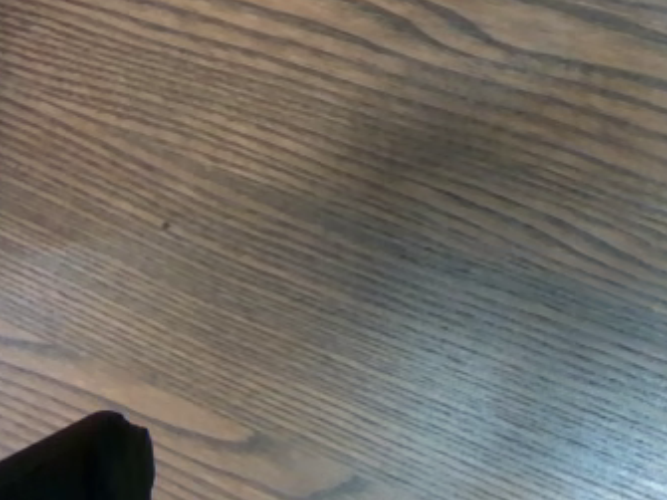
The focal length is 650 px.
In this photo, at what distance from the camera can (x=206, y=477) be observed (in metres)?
0.260

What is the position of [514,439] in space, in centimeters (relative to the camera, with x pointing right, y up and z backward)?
(5.6, -5.9, -19.5)

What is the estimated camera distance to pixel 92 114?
22.9 centimetres

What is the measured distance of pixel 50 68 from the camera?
23.1 centimetres

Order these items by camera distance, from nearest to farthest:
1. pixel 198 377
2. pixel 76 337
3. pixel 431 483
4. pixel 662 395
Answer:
1. pixel 662 395
2. pixel 431 483
3. pixel 198 377
4. pixel 76 337

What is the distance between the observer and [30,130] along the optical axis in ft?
0.798

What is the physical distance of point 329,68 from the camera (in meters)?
0.186

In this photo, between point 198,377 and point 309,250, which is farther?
point 198,377

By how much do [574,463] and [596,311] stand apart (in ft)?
0.166

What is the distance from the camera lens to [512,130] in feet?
0.548

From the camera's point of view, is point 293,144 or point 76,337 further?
point 76,337

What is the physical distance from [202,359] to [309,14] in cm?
12.6

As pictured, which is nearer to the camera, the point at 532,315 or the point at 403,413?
the point at 532,315

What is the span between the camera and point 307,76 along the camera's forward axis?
0.189 m

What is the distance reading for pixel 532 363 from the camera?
18.5 centimetres

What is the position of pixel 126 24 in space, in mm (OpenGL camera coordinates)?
(-63, 70, -212)

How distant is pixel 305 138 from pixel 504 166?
0.199 feet

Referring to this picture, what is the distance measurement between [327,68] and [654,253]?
0.104 m

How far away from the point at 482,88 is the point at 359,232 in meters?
0.057

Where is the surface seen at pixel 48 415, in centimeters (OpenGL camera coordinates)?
(-11.3, -6.7, -28.8)

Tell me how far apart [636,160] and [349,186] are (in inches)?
3.24

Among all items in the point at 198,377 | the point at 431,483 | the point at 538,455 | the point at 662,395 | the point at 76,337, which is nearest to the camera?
the point at 662,395

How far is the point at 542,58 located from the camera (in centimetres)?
15.8
